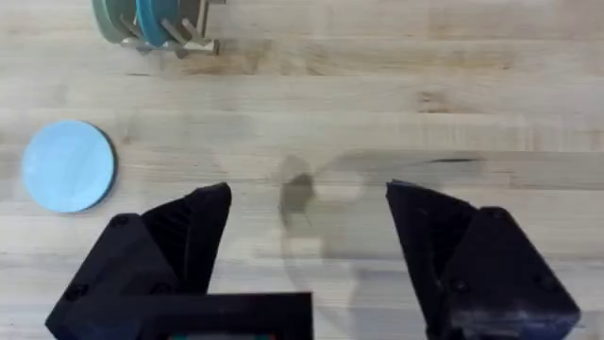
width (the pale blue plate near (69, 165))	123mm
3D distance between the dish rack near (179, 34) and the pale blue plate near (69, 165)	216mm
